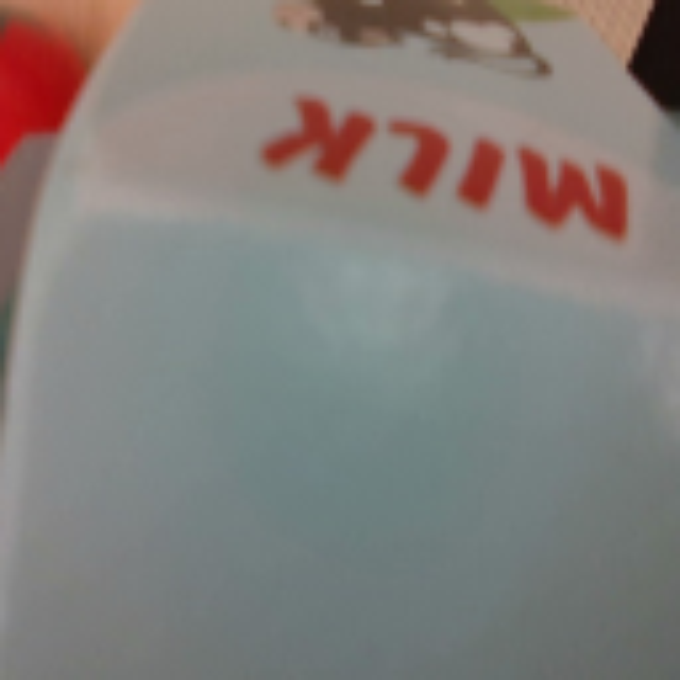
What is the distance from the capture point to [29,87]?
0.16 metres

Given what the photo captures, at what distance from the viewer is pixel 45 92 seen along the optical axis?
16.5cm

